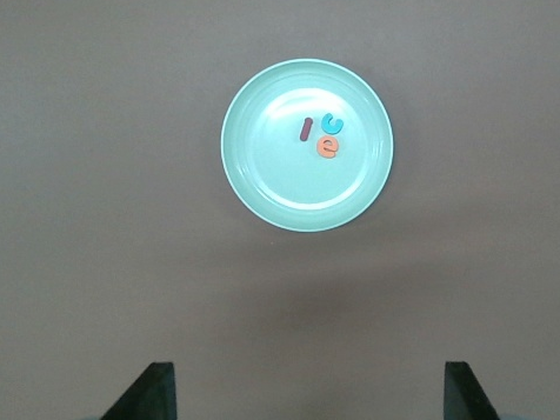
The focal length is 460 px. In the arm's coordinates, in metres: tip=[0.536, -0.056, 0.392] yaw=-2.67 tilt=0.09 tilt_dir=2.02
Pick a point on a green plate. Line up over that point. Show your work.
Green plate: at (304, 188)
Going straight down, the gripper lands at: (332, 192)
Error right in the image ≈ -0.033 m
Error up in the image ≈ 0.006 m
Image right, in the arm's axes = (cos(yaw), sin(yaw)) = (cos(-2.67), sin(-2.67)) = (-0.891, -0.454)
Image up, in the arm's axes = (-sin(yaw), cos(yaw)) = (0.454, -0.891)
Move = error right × image right + error up × image up = -0.033 × (-0.891, -0.454) + 0.006 × (0.454, -0.891) = (0.032, 0.010) m
Goal = tip + move = (0.536, -0.056) + (0.032, 0.010) = (0.568, -0.046) m
Distance to move = √(0.032² + 0.010²) = 0.034 m
Lined up to begin with (within 0.02 m)? 0.034 ≥ 0.02, so no
